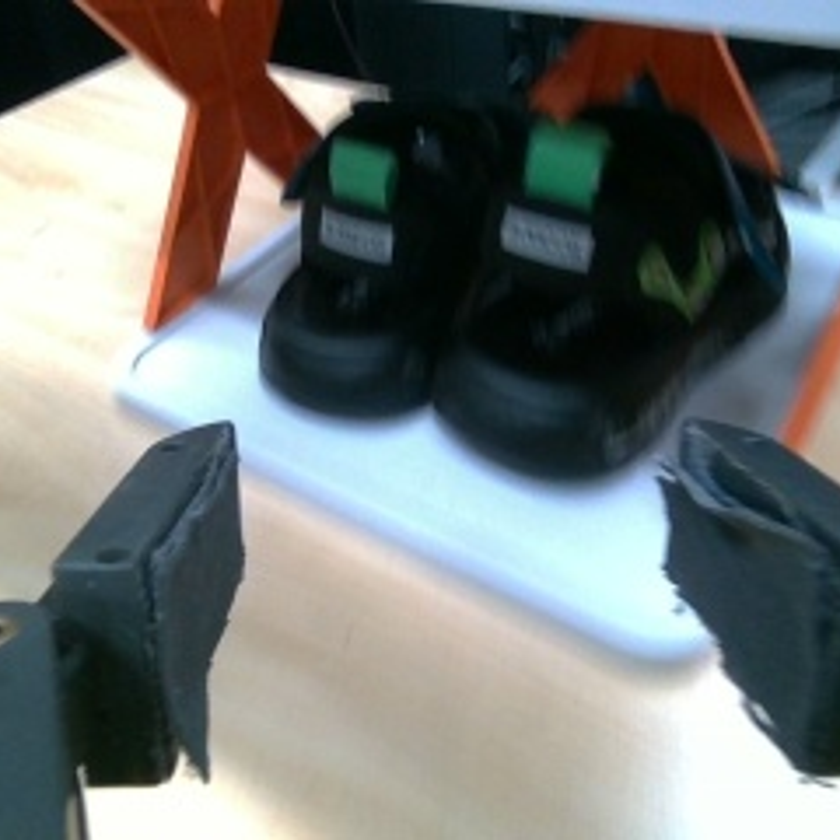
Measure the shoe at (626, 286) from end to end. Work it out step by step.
Actual size ≈ 12.0 cm
Endpoints: (563, 477), (684, 116)
Size in pixels = √((684 − 563)² + (477 − 116)²) = 381 px
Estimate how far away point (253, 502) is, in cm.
26.1
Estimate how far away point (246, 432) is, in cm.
27.4
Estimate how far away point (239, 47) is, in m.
0.294
